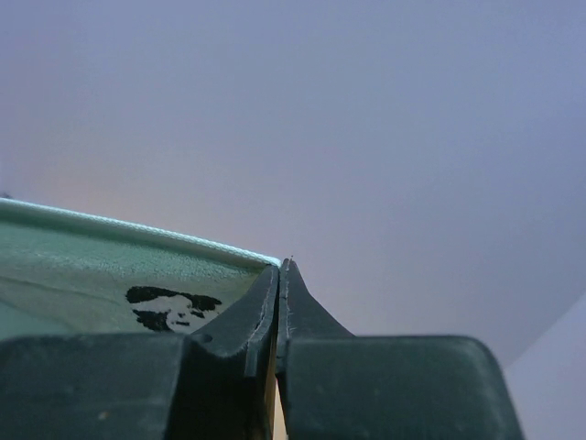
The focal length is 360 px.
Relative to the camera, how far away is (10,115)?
0.74 metres

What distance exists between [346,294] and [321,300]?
0.181ft

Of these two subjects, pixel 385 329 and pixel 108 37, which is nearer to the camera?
pixel 108 37

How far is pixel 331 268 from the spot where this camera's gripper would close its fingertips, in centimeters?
55.7

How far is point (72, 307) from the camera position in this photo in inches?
7.78

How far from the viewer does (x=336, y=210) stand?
0.64 metres

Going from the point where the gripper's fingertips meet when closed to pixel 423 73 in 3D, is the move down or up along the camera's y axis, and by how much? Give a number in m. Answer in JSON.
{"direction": "up", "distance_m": 0.227}

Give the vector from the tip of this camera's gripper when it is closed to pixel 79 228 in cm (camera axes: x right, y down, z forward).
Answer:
(-10.6, -1.6, 3.6)

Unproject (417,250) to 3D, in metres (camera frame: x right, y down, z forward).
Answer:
(0.214, 0.049, 0.629)

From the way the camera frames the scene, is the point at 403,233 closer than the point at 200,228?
Yes

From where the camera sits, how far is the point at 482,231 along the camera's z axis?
581mm

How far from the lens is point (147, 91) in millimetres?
628

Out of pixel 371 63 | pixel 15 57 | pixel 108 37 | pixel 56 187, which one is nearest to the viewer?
pixel 371 63

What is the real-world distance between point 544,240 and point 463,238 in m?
0.12

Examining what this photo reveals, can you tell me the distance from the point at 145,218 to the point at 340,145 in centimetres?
45.2

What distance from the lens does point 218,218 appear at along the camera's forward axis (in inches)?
28.23

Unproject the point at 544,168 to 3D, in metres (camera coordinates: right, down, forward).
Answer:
(0.359, -0.078, 0.515)

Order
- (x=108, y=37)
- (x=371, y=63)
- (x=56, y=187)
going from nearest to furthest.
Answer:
(x=371, y=63) < (x=108, y=37) < (x=56, y=187)

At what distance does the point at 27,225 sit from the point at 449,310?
0.66 meters

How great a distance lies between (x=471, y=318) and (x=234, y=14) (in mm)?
648

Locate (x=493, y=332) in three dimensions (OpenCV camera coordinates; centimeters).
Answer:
(36.5, 20.2, 66.1)

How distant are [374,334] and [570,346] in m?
0.33

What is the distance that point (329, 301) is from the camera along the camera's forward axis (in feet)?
2.41

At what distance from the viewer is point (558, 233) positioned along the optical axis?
549 mm

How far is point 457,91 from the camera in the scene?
503 millimetres

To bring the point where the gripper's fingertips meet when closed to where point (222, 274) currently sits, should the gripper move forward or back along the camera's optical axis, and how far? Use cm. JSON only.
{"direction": "forward", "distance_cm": 3.5}

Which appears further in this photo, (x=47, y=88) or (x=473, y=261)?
(x=47, y=88)
